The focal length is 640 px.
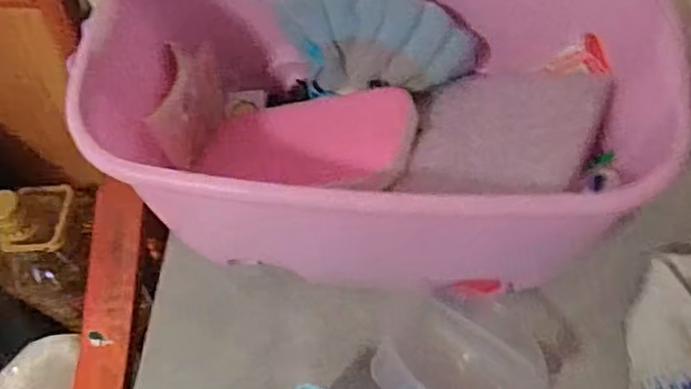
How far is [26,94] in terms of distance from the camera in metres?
1.031

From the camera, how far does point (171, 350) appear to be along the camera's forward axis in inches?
29.41

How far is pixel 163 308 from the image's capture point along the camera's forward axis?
0.762 meters

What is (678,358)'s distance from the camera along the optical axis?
65.9 centimetres

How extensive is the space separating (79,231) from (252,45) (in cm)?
33.5

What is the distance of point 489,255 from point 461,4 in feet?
1.117

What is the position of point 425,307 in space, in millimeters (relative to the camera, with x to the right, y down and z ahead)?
(92, 128, 731)

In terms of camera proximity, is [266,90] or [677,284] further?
[266,90]

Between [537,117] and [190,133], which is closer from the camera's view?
[537,117]

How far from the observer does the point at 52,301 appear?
0.880 metres

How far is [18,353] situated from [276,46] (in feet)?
1.743

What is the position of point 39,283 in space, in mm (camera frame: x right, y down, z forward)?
(-401, 116, 859)

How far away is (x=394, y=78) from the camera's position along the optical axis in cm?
72.7

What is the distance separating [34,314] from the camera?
2.933 feet

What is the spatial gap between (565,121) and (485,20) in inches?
9.81

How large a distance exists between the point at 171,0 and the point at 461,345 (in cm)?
52.7

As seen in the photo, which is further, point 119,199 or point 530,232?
point 119,199

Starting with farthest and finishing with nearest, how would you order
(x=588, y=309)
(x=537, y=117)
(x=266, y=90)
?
(x=266, y=90) > (x=588, y=309) > (x=537, y=117)

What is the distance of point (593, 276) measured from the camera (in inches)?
28.96

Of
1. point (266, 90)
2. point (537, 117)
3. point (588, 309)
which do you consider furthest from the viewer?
point (266, 90)

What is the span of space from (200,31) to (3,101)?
1.404 feet

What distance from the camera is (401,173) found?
2.133 ft

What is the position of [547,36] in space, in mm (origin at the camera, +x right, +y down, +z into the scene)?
(253, -198, 798)
